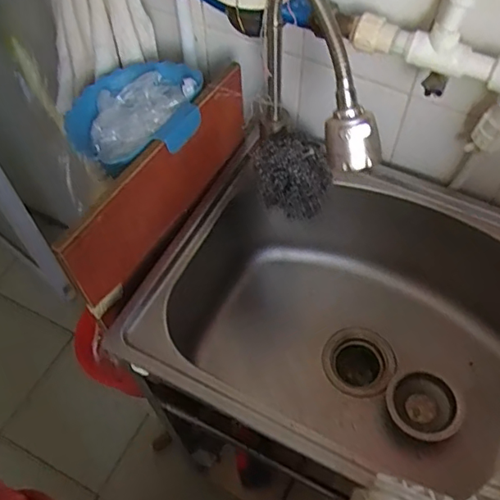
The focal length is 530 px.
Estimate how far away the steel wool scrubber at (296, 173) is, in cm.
68.9
